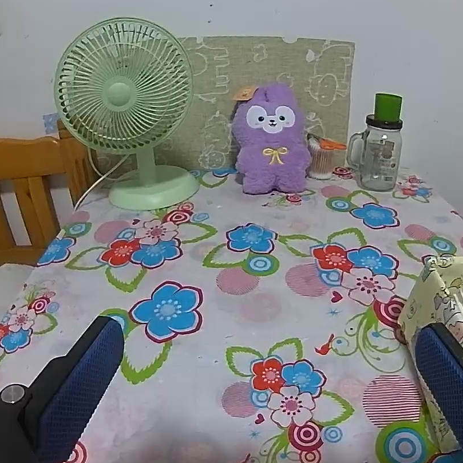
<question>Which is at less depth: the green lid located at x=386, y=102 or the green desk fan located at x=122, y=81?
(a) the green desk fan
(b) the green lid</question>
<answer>(a)</answer>
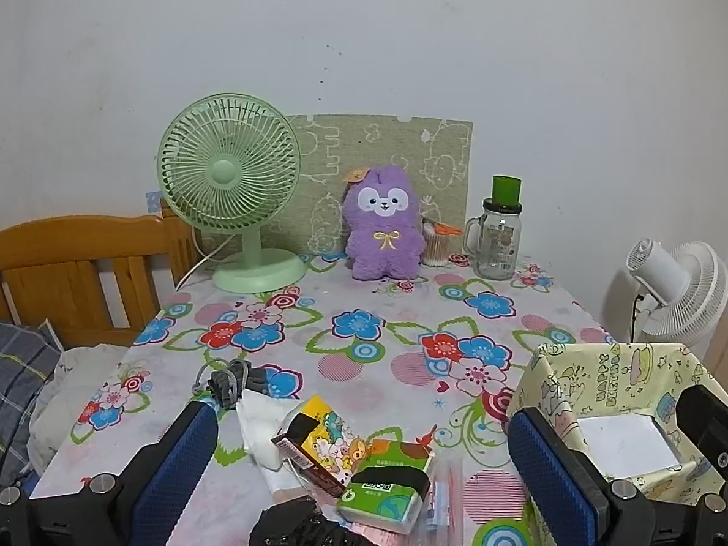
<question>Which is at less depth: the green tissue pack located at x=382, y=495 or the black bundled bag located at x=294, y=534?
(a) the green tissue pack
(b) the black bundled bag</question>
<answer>(b)</answer>
